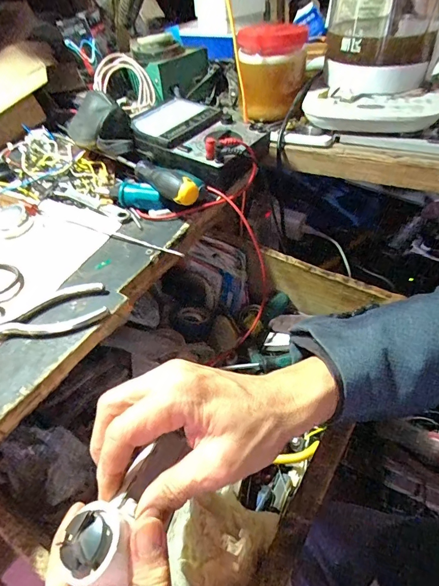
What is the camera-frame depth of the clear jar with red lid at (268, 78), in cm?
52.8
